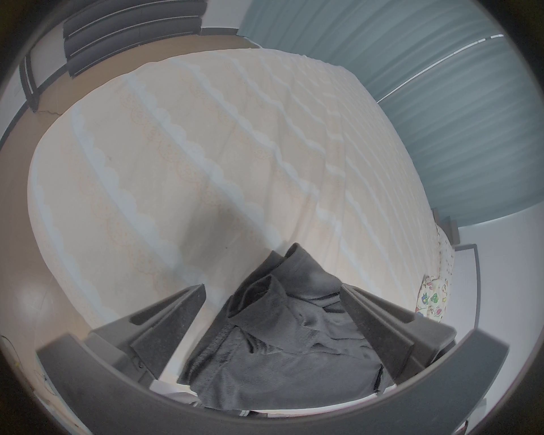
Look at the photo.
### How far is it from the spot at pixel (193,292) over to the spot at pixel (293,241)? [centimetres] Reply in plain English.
The distance of the spot at pixel (193,292) from the spot at pixel (293,241) is about 10.3 cm.

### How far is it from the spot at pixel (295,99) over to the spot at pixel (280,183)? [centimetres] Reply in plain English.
The distance of the spot at pixel (295,99) from the spot at pixel (280,183) is about 18.0 cm.

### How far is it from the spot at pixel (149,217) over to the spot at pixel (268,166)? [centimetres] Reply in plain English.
The distance of the spot at pixel (149,217) from the spot at pixel (268,166) is about 12.4 cm.

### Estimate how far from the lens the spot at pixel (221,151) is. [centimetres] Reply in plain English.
Looking through the camera, the spot at pixel (221,151) is about 13.6 cm away.

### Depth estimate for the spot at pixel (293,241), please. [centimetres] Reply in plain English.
The spot at pixel (293,241) appears at a camera distance of 15.0 cm.

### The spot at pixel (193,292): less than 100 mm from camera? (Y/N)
Y

